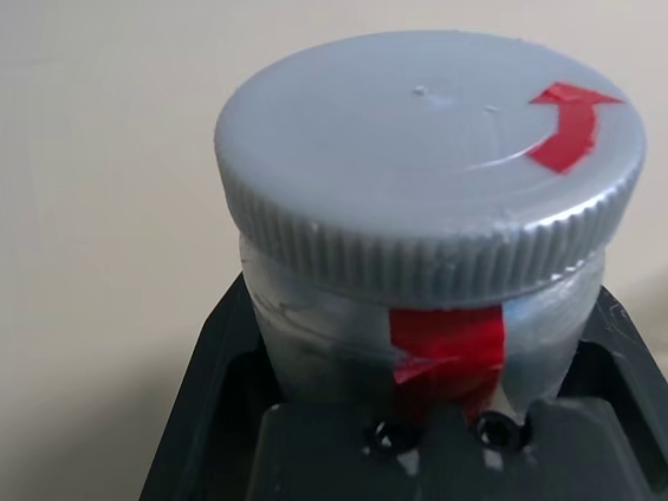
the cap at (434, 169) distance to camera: 6.0 centimetres
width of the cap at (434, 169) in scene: 5.6 centimetres
